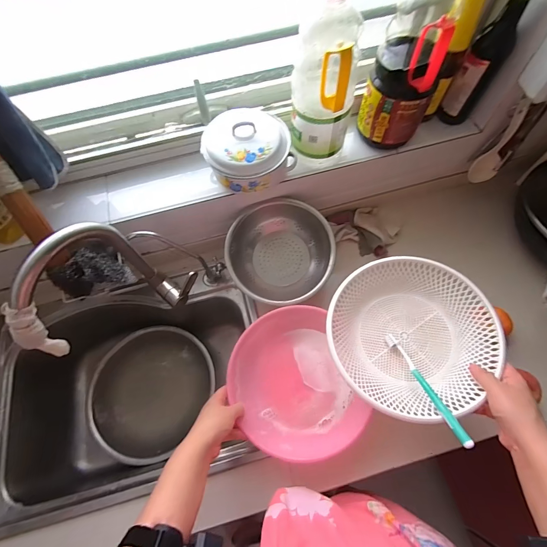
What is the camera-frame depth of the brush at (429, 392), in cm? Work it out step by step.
Edge pixels: (387, 336), (471, 448)
Real size parallel to the image plane ≈ 21.4 cm
Apparent size = √((471 - 387)² + (448 - 336)²) = 140 px
Focal length ≈ 300 px
Distance from the camera = focal length × real size / apparent size = 300 × 21.4 / 140 = 45.9 cm
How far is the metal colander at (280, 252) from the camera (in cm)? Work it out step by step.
Edge pixels: (224, 252), (336, 252)
Real size parallel to the image plane ≈ 24.4 cm
Apparent size = 336 - 224 = 112 px
Distance from the camera = focal length × real size / apparent size = 300 × 24.4 / 112 = 65.4 cm
